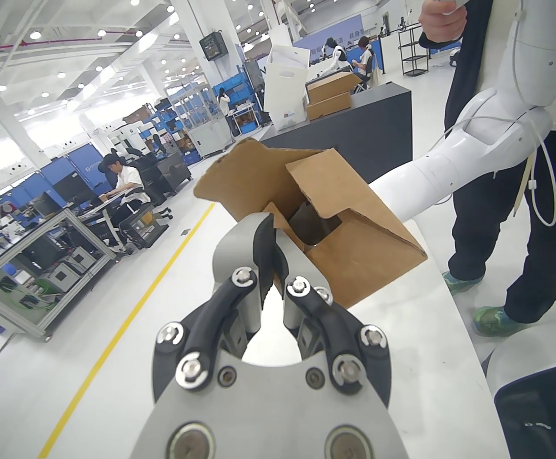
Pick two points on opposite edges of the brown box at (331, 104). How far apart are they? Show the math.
True span ≈ 20.9 cm
Edges: (307, 113), (350, 98)
Span in pixels = √((350 - 307)² + (113 - 98)²) = 46 px
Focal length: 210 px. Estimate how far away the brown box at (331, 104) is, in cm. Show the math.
Distance from the camera = focal length × true span / span in pixels = 210 × 20.9 / 46 = 95.4 cm
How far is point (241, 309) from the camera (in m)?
0.086
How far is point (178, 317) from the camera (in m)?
1.585
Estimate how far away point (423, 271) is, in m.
0.464
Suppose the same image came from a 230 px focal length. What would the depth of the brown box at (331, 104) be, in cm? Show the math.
Distance from the camera = focal length × true span / span in pixels = 230 × 20.9 / 46 = 104.5 cm
